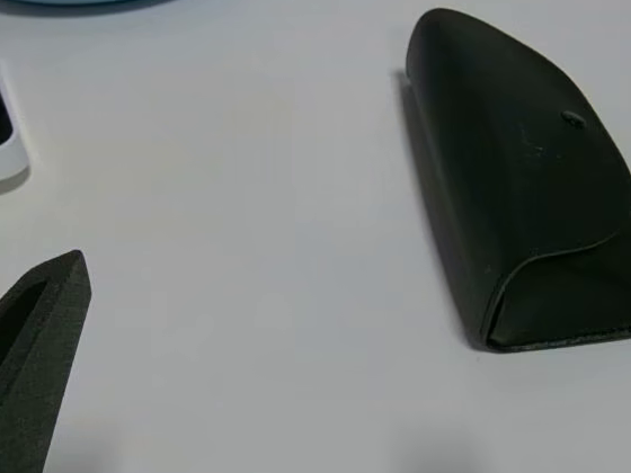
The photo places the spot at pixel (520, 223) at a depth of twenty-three centimetres.
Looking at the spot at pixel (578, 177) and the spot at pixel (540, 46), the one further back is the spot at pixel (540, 46).
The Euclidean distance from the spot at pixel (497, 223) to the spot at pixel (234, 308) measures nine centimetres.
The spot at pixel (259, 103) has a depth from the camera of thirty-five centimetres.
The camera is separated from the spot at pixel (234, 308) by twenty-five centimetres.
